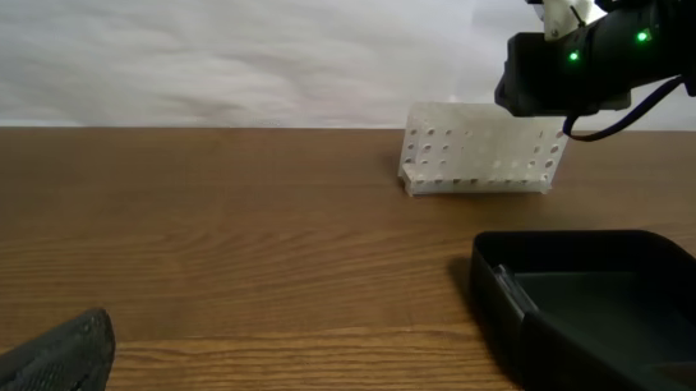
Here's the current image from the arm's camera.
[request] State the lateral offset of the rack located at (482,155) with respect to the gripper tips.
[reply] Something like 0.183 metres right.
[request] Say whether the arm needs to shift left or right to align with the tray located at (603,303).
[reply] Right, I think.
[request] If we only count the gripper's forward direction, how far is the tray from the fingertips?
[reply] That'd be 0.198 metres.
[request] Along the gripper's forward direction, how far do the fingertips have left to the rack?
[reply] Approximately 0.370 metres.
